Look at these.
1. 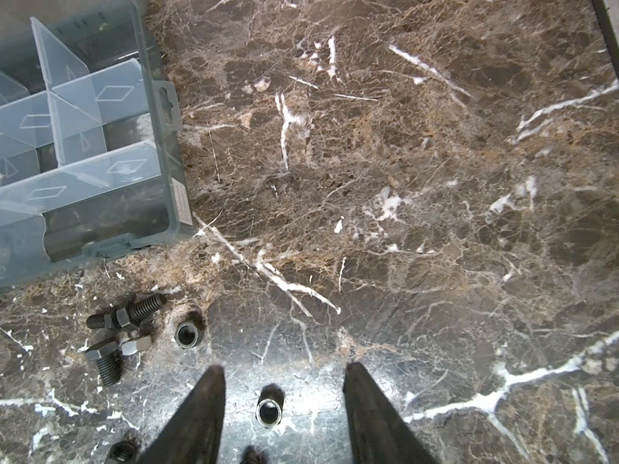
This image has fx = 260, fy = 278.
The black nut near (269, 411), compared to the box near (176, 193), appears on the right side in the image.
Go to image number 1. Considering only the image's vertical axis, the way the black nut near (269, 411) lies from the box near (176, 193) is down.
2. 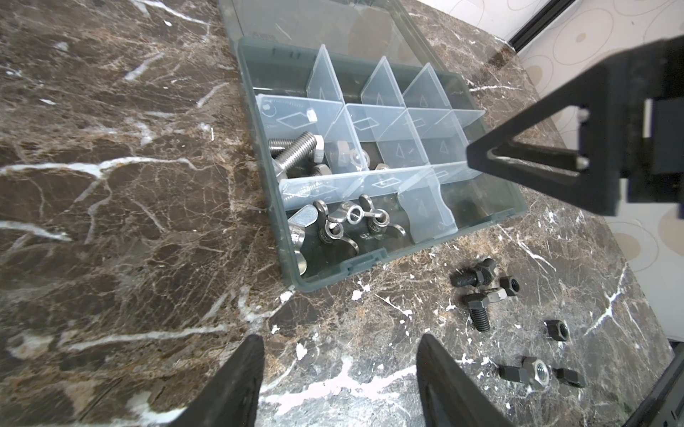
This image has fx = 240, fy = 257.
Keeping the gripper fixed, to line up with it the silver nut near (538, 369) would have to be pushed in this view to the left.
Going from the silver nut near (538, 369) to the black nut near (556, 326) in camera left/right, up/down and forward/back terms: 53 millimetres to the right, 29 millimetres up and 35 millimetres forward.
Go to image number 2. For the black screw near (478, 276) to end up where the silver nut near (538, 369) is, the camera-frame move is 68 millimetres to the right, 98 millimetres down and 3 millimetres forward.
